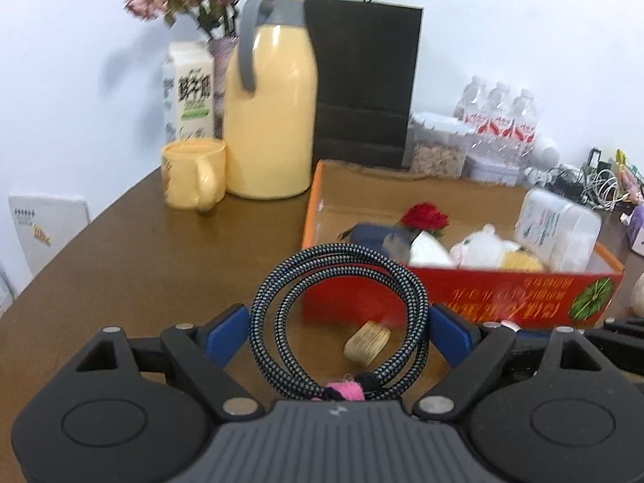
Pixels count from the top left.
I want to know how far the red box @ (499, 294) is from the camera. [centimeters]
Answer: 25.0 centimeters
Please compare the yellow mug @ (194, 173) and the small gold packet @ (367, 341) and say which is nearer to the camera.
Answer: The small gold packet
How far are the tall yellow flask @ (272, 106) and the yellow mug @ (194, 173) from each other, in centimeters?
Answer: 13.7 centimeters
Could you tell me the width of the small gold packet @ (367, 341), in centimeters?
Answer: 2.4 centimeters
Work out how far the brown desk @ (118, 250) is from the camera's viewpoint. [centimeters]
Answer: 32.5 centimeters
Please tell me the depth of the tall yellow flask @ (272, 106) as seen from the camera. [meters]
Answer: 0.423 meters
